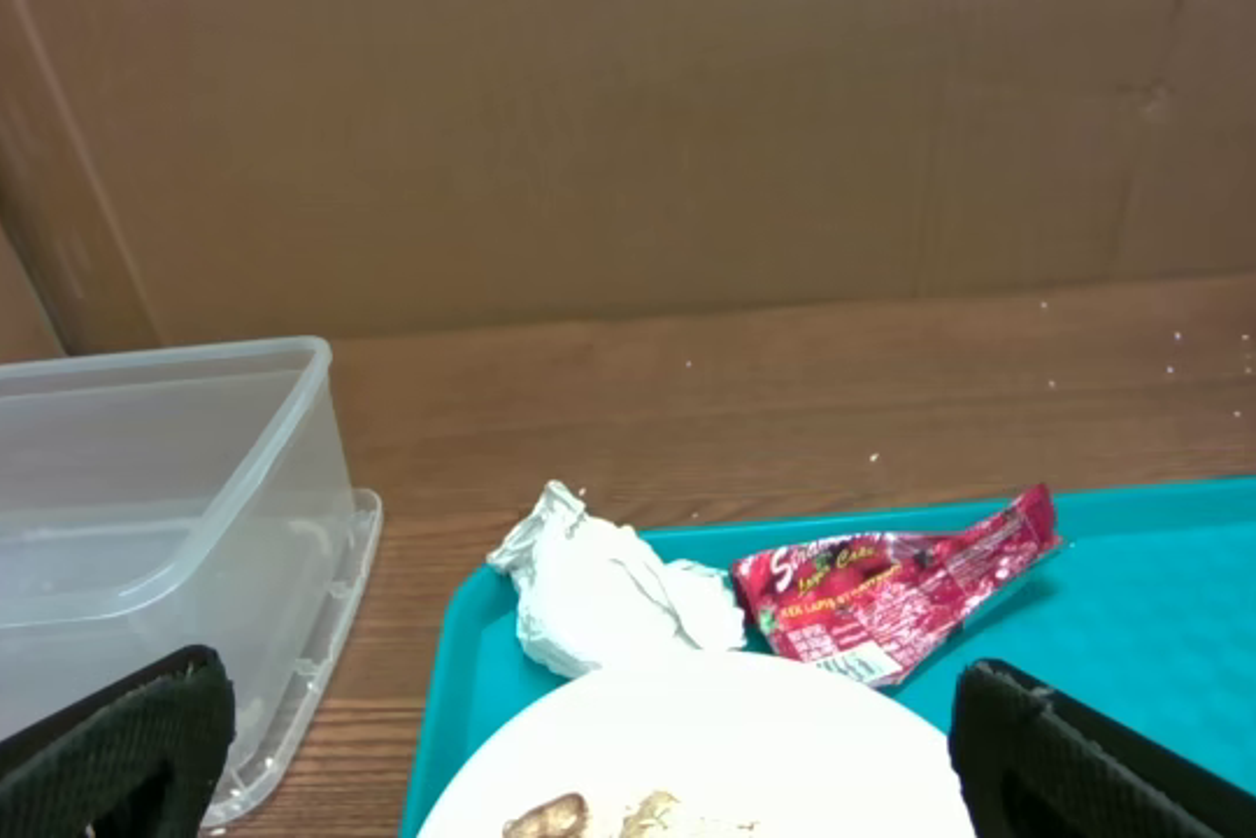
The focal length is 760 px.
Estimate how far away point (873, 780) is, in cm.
23.7
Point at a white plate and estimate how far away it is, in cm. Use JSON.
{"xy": [757, 734], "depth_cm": 25.5}
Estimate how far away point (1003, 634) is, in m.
0.30
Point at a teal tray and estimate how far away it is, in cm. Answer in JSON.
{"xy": [1168, 620], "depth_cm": 29.7}
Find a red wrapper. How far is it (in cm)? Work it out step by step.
Pixel: (859, 601)
Opposite edges: (763, 633), (1027, 570)
Apparent size = √((1027 - 763)² + (633 - 570)²) = 271 px
Physical size ≈ 10.9 cm
Depth = focal length · physical size / apparent size = 760 · 10.9 / 271 = 30.6 cm
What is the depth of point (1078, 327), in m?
0.52
